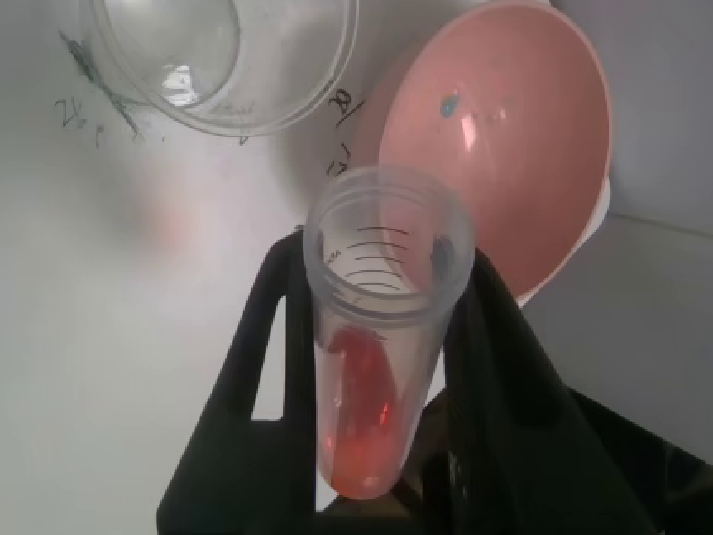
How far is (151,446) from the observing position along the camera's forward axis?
0.949 ft

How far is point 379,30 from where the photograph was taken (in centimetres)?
29.0

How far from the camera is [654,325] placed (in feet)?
1.703

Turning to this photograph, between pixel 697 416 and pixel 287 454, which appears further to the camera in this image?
pixel 697 416

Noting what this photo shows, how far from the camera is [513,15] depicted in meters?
0.249

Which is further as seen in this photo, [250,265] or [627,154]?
[627,154]

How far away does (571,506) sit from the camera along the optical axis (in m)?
0.068

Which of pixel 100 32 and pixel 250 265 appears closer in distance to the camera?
pixel 100 32

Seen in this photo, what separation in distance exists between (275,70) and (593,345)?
0.531 metres

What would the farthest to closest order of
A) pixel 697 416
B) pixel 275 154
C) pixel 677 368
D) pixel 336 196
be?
pixel 697 416 → pixel 677 368 → pixel 275 154 → pixel 336 196

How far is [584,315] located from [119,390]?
50.8 cm

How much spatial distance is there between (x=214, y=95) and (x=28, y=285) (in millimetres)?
124

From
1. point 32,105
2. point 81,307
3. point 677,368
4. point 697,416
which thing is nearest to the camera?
point 32,105

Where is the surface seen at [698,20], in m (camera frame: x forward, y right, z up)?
(0.287, 0.177, 0.128)

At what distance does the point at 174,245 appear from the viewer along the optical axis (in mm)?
266

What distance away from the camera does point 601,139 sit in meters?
0.296

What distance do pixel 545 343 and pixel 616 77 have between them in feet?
1.548

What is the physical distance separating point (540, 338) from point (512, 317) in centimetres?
69.7

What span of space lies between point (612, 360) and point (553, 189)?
401mm

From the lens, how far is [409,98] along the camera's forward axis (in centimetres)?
29.9

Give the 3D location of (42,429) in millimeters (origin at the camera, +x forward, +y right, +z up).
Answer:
(257, -157, -81)

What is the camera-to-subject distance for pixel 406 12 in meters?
0.295

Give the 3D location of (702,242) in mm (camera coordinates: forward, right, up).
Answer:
(397, 249, 18)
